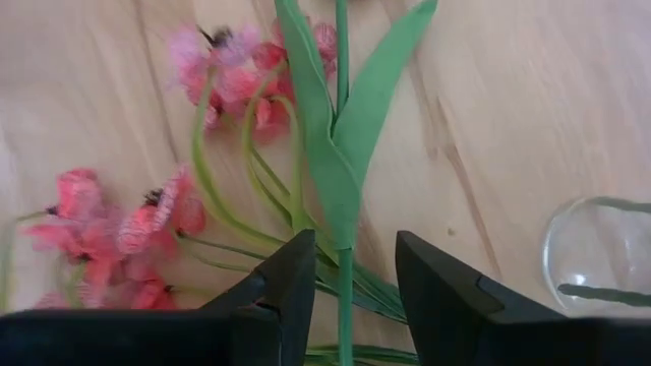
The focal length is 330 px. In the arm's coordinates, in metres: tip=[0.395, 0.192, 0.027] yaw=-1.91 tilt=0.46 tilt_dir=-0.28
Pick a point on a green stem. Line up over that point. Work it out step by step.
Green stem: pixel (344, 304)
Spot straight below the gripper: (357, 239)
Error right in the image ≈ -0.005 m
Error up in the image ≈ -0.023 m
Image right, in the arm's axes = (cos(yaw), sin(yaw)) = (cos(-1.91), sin(-1.91)) = (-0.333, -0.943)
Image up, in the arm's axes = (-sin(yaw), cos(yaw)) = (0.943, -0.333)
Move = error right · image right + error up · image up = -0.005 · (-0.333, -0.943) + (-0.023) · (0.943, -0.333) = (-0.020, 0.012) m
New position = tip + move = (0.395, 0.192) + (-0.020, 0.012) = (0.375, 0.204) m
Distance to move = √((-0.020)² + 0.012²) = 0.023 m
Lined up before the move (within 0.02 m)? 0.023 ≥ 0.02, so no
